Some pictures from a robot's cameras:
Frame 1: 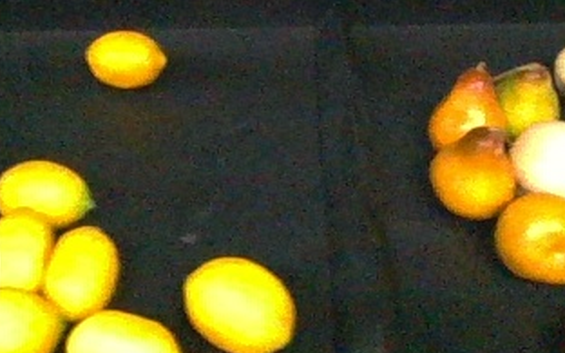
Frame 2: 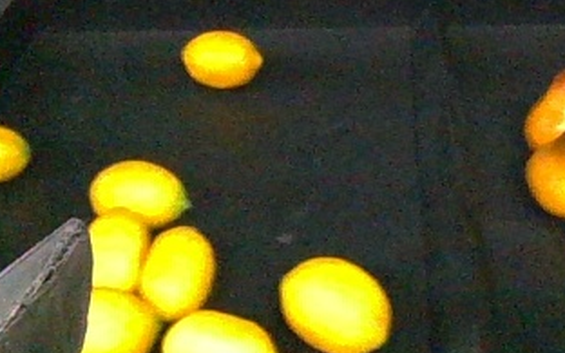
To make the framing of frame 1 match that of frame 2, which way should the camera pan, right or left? left
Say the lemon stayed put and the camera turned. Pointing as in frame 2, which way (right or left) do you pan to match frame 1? right
